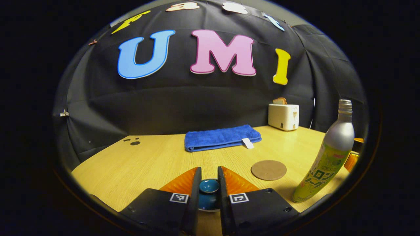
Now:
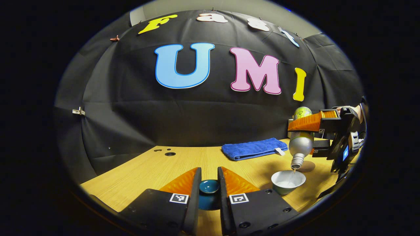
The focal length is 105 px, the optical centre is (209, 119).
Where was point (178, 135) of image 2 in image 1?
[144, 124]
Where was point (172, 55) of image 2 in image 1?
[133, 48]
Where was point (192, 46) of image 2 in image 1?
[152, 35]
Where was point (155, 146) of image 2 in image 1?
[127, 136]
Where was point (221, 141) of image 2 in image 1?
[189, 128]
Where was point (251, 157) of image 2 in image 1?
[209, 148]
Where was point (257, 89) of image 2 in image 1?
[223, 70]
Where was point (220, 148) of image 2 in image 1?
[184, 136]
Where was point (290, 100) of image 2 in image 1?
[269, 82]
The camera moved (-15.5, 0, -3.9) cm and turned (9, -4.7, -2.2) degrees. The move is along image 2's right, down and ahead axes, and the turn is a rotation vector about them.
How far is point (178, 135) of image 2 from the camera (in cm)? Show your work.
Match in image 1: (144, 124)
Lens distortion: too large to triangulate
Depth ≈ 57.7 cm
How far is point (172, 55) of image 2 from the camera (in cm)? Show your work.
Match in image 1: (133, 48)
Lens distortion: too large to triangulate
Depth ≈ 42.9 cm
